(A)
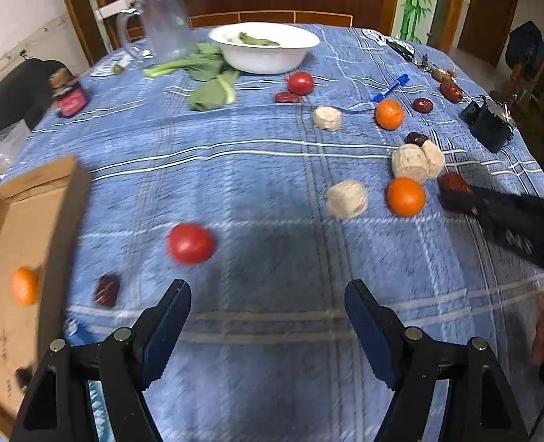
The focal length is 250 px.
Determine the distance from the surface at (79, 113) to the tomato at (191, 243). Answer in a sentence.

From the surface at (79, 113) to the tomato at (191, 243) it is 14.3 inches.

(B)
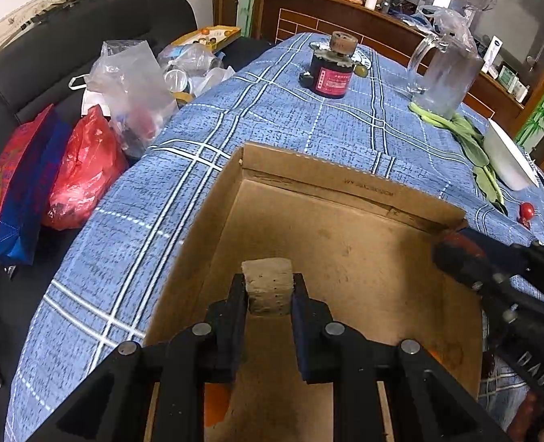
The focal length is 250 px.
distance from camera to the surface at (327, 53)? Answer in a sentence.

From the lens, the surface at (327, 53) is about 10.2 inches away.

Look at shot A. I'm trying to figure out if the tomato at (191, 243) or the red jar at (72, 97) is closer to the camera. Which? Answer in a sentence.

Looking at the tomato at (191, 243) and the red jar at (72, 97), the camera sits closer to the tomato.

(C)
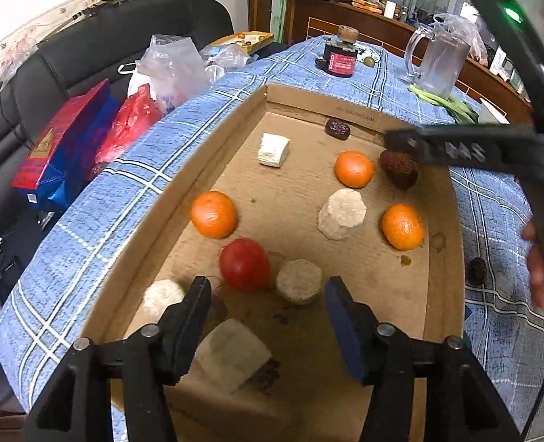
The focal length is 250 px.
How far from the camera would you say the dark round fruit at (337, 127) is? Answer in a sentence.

The z-distance from the camera to the dark round fruit at (337, 127) is 9.5 inches.

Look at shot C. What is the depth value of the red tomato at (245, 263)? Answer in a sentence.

By my estimate, the red tomato at (245, 263) is 5.4 inches from the camera.

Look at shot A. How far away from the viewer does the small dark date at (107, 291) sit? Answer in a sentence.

The small dark date at (107, 291) has a depth from the camera of 5.8 inches.

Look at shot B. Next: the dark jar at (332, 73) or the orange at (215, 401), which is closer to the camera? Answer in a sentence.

Of the orange at (215, 401) and the dark jar at (332, 73), the one nearer the lens is the orange.

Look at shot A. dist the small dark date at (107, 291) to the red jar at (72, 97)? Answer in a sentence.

The actual distance between the small dark date at (107, 291) and the red jar at (72, 97) is close to 14.1 inches.

